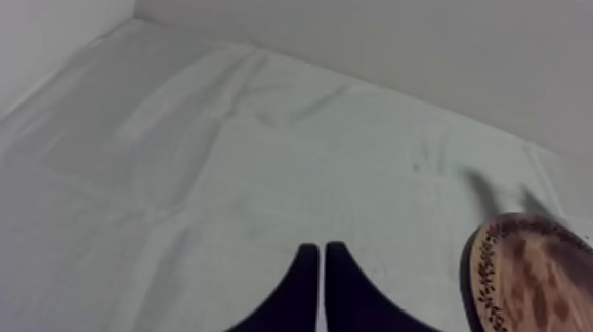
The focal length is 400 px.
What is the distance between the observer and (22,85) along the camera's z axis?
1.320 ft

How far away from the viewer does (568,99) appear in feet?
2.176

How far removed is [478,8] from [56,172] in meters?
0.663

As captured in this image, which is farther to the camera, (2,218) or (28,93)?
(28,93)

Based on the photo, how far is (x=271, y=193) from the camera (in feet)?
1.328

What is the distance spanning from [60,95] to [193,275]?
29.9cm

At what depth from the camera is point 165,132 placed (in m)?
0.431

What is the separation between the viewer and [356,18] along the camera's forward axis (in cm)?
63.1

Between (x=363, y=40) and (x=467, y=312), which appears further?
(x=363, y=40)

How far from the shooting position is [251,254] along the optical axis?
33.7cm

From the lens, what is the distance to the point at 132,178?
1.202ft

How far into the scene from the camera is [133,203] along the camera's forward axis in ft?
1.125

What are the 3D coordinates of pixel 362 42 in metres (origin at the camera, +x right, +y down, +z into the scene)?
(0.112, -0.213, 0.654)

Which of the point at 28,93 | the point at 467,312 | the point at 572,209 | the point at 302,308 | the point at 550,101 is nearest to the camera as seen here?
the point at 302,308

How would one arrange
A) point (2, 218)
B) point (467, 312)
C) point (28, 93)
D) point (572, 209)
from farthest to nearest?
1. point (572, 209)
2. point (28, 93)
3. point (467, 312)
4. point (2, 218)

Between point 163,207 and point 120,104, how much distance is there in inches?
6.92

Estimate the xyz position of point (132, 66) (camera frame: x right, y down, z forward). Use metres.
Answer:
(-0.235, -0.142, 0.519)

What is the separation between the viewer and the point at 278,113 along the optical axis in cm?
52.3

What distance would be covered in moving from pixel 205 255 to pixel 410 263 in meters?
0.199

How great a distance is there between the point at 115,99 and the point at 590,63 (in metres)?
0.830

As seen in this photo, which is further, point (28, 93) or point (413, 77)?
point (413, 77)

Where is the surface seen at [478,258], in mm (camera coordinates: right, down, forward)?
(191, 98, 378)

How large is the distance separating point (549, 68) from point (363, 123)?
414 millimetres
